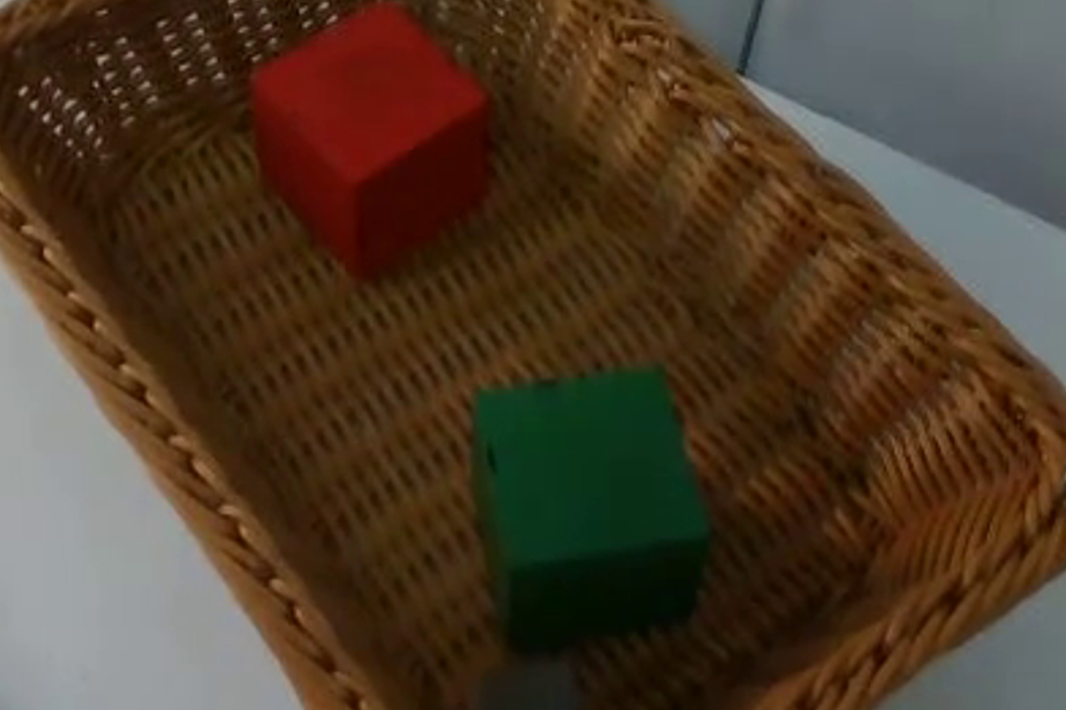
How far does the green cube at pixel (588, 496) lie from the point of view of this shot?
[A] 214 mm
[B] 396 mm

[B]

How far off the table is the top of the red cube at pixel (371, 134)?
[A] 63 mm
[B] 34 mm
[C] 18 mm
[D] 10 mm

[A]

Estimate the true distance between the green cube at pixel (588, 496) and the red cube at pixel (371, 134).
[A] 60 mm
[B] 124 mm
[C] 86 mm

[B]

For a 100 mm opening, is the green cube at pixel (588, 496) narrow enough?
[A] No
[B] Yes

[B]

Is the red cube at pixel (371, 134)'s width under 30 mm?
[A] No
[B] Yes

[A]

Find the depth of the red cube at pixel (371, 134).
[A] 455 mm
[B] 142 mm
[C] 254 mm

[A]

